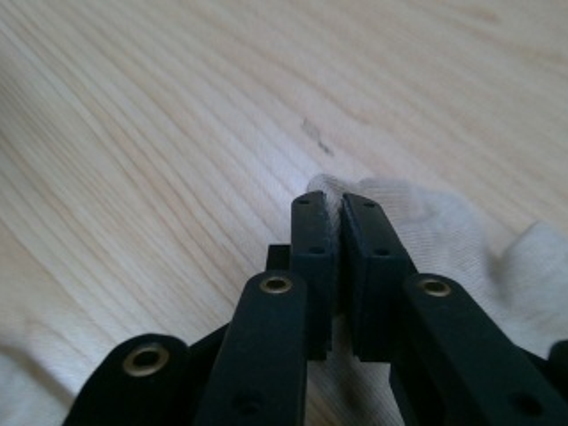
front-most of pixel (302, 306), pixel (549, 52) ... pixel (302, 306)
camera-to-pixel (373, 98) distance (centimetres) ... 15
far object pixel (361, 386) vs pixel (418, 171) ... pixel (418, 171)
